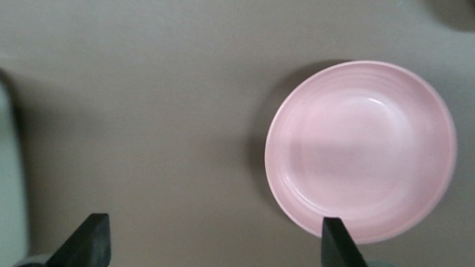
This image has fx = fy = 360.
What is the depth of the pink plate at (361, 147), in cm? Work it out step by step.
Actual size ≈ 19.9 cm
Opposite edges: (268, 135), (453, 166)
Apparent size = √((453 − 268)² + (166 − 135)²) = 188 px
Depth = focal length × actual size / apparent size = 360 × 19.9 / 188 = 38.1 cm
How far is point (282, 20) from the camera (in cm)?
37.6
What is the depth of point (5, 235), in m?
0.367
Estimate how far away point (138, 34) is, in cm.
38.0
